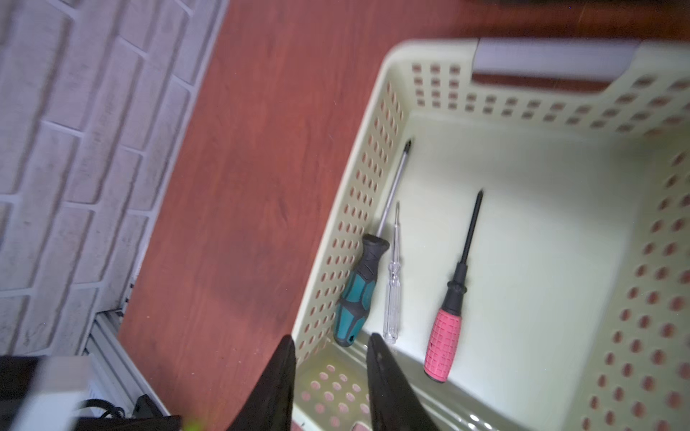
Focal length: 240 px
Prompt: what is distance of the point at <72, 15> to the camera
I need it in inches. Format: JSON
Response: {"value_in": 14.1}

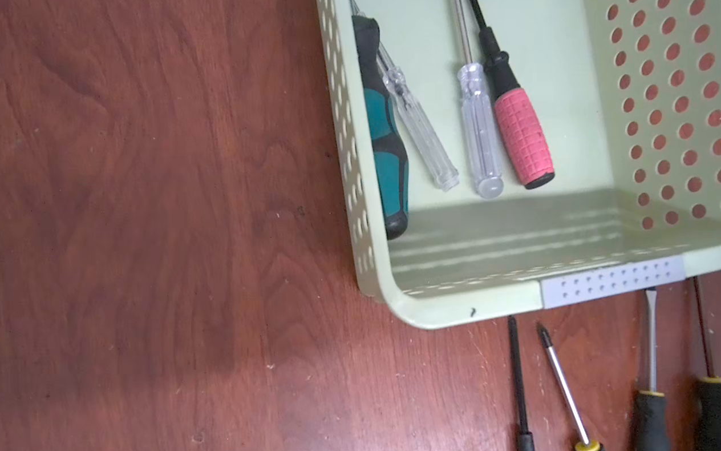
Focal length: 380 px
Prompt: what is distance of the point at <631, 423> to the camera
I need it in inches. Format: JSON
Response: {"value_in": 9.0}

